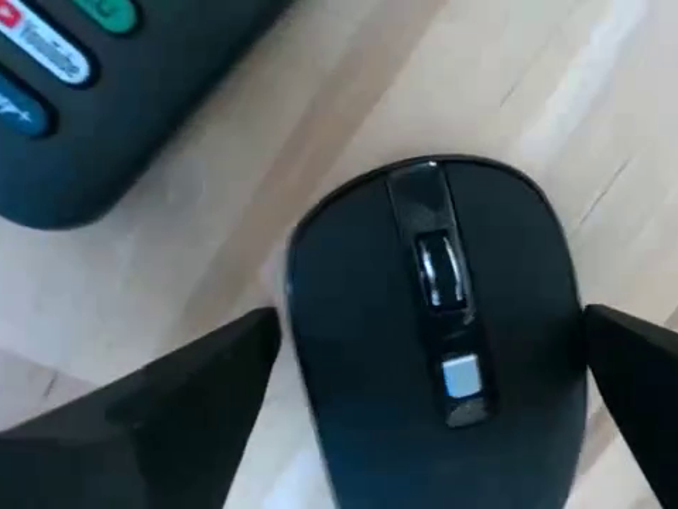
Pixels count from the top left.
the mouse seen at column 432, row 318 from gripper fingertips: 2.3 cm.
